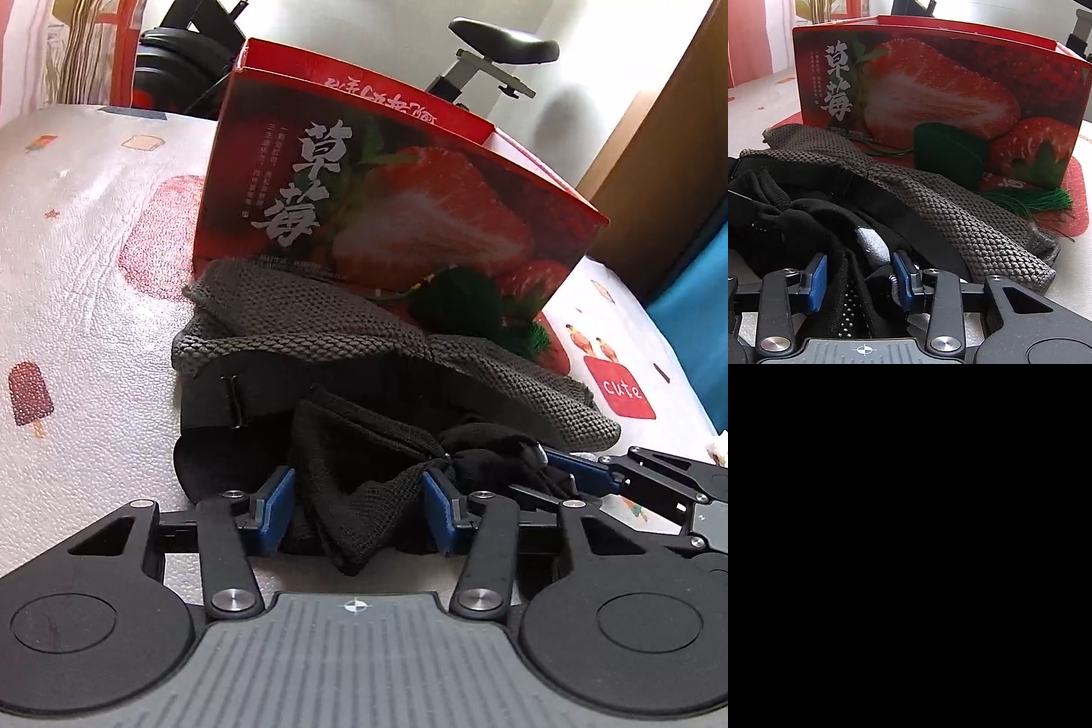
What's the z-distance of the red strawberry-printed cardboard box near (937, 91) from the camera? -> The red strawberry-printed cardboard box near (937, 91) sits about 25.3 cm away.
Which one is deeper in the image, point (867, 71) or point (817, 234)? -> point (867, 71)
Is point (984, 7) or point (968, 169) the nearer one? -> It looks like point (968, 169) is nearer.
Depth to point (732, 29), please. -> It's 44.4 cm away.
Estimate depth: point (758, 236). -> Close to 16.0 cm.
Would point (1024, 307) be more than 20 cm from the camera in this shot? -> No.
